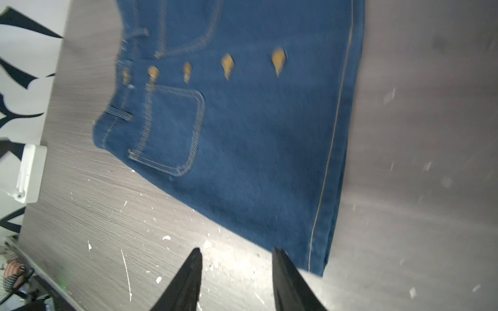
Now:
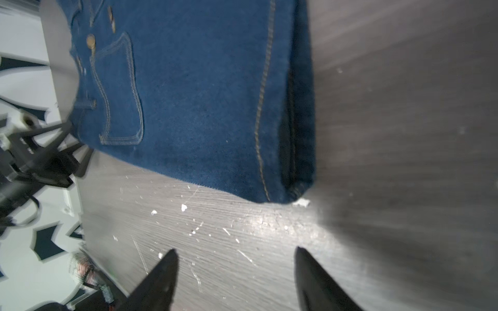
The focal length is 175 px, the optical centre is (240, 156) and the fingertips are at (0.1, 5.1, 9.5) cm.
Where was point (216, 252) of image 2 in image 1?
[231, 290]
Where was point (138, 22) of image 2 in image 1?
[217, 95]
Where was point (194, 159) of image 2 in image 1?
[243, 217]
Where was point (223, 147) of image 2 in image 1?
[272, 220]
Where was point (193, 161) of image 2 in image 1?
[242, 218]
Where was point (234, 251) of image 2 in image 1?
[249, 292]
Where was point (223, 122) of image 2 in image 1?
[275, 202]
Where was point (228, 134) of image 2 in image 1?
[278, 212]
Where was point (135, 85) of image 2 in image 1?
[198, 136]
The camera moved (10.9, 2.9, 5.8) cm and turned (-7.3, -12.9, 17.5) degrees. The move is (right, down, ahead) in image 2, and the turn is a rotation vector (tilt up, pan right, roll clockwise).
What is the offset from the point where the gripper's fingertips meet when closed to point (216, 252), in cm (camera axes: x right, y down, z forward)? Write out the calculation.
Same point in image 1: (231, 290)
Lens distortion: small
Without the rotation = (231, 290) rotated by (7.3, 12.9, -17.5) degrees = (305, 253)
Disparity in x = 305 - 216 = 89 px
Pixels from centre = 305 - 240 = 65 px
Depth = (focal length * move right - pixels from centre * move ahead) / disparity = (175 * 10.9 - 65 * 5.8) / 89 = (1907.5 - 377) / 89 = 1530.5 / 89 = 17.2 cm
Right of the camera ~ -2.3 cm
Down from the camera ~ 8.8 cm
From the fingertips = (right, down, depth) - fingertips = (-2.3, 8.8, 17.2) - (0.1, 5.1, 9.5) = (-2.4, 3.7, 7.7) cm
Between the fingers? no
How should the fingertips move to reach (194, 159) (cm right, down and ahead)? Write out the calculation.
Same point in image 1: (243, 217)
Lens distortion: small
Without the rotation = (243, 217) rotated by (7.3, 12.9, -17.5) degrees = (297, 185)
Disparity in x = 297 - 194 = 103 px
Pixels from centre = 297 - 240 = 57 px
Depth = (focal length * move right - pixels from centre * move ahead) / disparity = (175 * 10.9 - 57 * 5.8) / 103 = (1907.5 - 330.6) / 103 = 1576.9 / 103 = 15.3 cm
Right of the camera = (x - centre x) * depth / focal length = (194 - 240) * 15.3 / 175 = -4.0 cm
Down from the camera = (y - centre y) * depth / focal length = (159 - 156) * 15.3 / 175 = 0.3 cm
From the fingertips = (right, down, depth) - fingertips = (-4.0, 0.3, 15.3) - (0.1, 5.1, 9.5) = (-4.1, -4.8, 5.8) cm
Between the fingers? no
